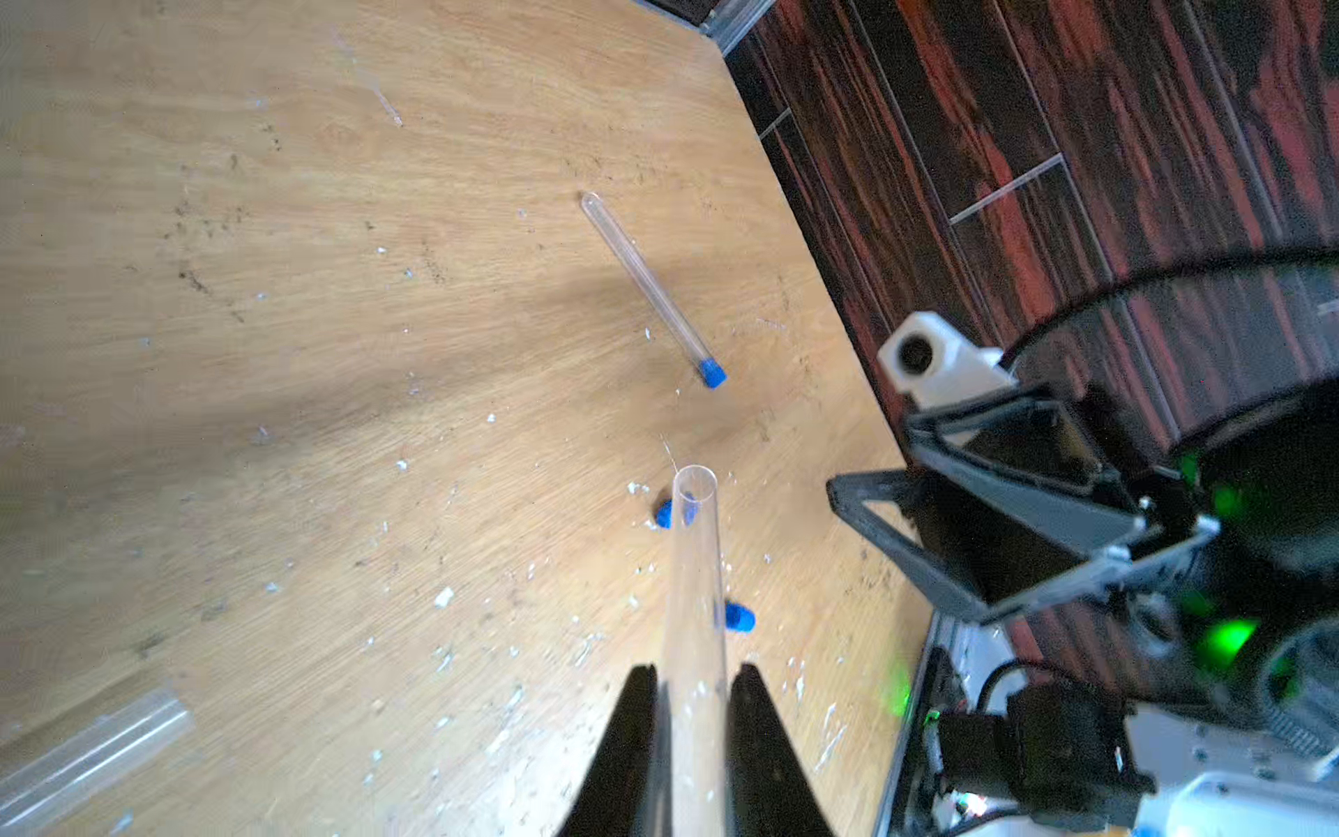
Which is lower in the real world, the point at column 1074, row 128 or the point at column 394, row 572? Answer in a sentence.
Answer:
The point at column 394, row 572 is lower.
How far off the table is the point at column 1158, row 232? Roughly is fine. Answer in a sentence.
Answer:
It's 30 centimeters up.
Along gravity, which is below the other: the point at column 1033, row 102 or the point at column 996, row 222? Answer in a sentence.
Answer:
The point at column 996, row 222 is lower.
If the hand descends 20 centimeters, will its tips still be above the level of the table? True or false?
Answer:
False.
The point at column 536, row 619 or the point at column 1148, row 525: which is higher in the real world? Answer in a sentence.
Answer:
The point at column 1148, row 525 is higher.
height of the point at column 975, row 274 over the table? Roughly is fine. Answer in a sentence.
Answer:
Its height is 15 centimeters.
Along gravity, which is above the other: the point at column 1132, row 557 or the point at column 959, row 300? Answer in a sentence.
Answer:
The point at column 1132, row 557 is higher.
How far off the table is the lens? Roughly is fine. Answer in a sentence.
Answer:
It's 23 centimeters up.
